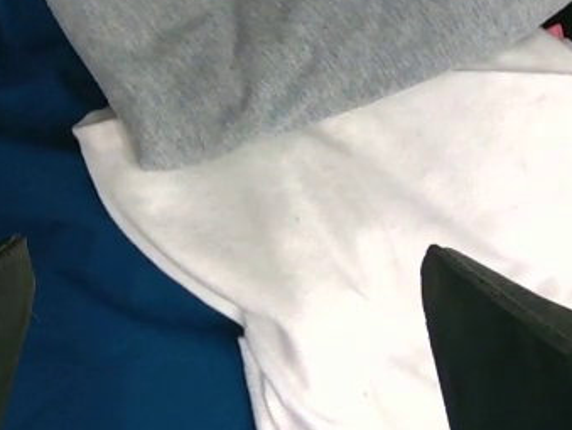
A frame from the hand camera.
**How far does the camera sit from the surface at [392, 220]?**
28.6 cm

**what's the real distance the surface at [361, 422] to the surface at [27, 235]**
16.1 cm

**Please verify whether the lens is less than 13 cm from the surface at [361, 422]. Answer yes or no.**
no

